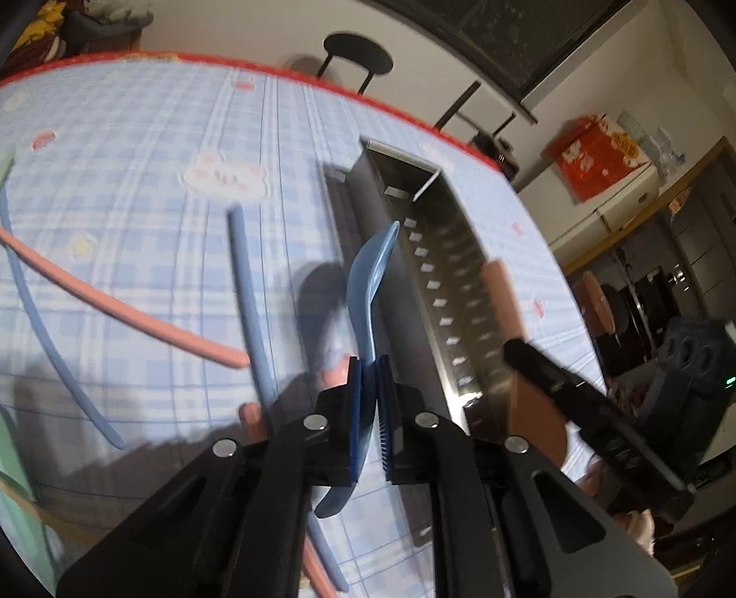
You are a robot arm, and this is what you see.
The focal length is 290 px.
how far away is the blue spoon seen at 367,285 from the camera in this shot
12.9 cm.

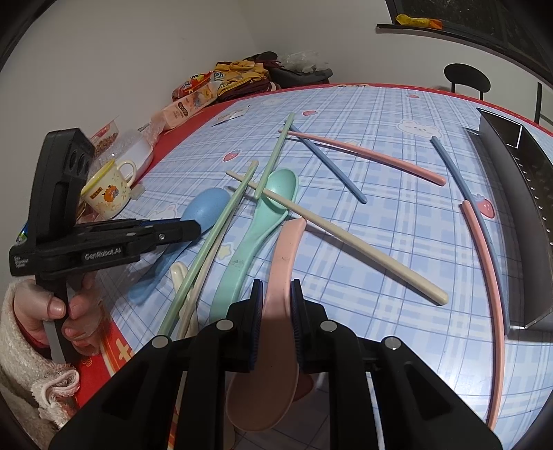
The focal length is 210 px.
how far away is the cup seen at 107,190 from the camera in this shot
28.6 cm.

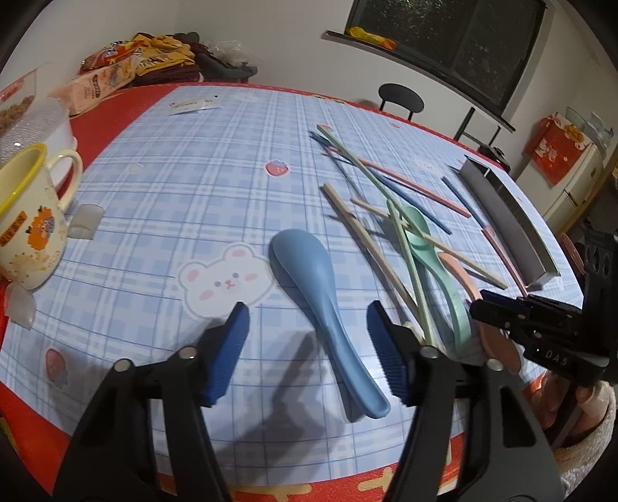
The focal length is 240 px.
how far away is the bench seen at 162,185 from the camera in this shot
19.1 cm.

